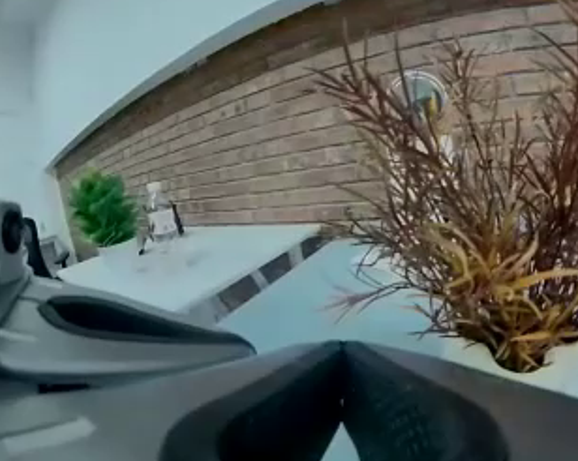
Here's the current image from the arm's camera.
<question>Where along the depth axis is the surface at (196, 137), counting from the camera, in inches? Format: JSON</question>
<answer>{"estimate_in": 44.7}</answer>
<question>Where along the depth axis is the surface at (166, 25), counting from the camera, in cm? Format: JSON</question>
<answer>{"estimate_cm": 89.8}</answer>
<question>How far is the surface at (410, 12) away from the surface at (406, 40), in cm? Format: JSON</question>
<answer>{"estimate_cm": 7.8}</answer>
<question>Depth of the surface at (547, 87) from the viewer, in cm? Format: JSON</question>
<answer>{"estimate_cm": 43.4}</answer>
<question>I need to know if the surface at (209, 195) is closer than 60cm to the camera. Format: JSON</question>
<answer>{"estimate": false}</answer>
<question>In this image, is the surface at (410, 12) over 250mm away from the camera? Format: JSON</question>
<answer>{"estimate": true}</answer>
